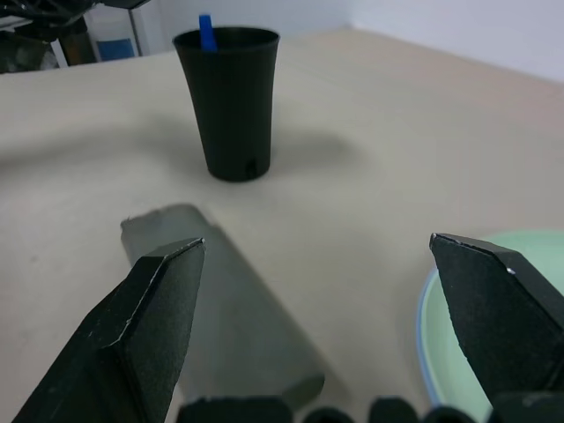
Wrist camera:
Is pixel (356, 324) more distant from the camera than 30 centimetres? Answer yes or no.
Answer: No.
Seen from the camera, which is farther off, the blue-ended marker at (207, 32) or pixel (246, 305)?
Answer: The blue-ended marker at (207, 32).
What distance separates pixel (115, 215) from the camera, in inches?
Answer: 10.6 inches.
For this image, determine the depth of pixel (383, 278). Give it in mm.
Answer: 217 millimetres.
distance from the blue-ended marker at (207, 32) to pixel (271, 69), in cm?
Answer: 6.5 centimetres.
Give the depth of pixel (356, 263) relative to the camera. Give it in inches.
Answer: 8.9 inches.
